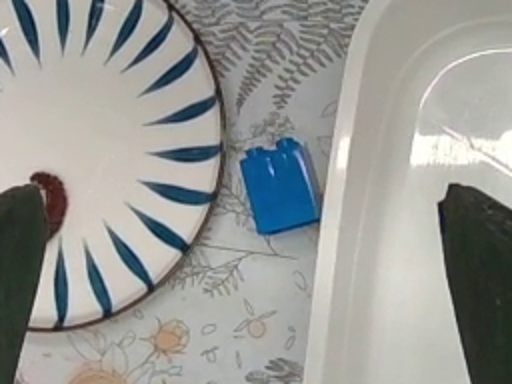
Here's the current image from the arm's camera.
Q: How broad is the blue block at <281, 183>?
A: About 32 mm
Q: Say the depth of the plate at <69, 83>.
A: About 447 mm
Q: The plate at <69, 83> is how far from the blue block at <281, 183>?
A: About 143 mm
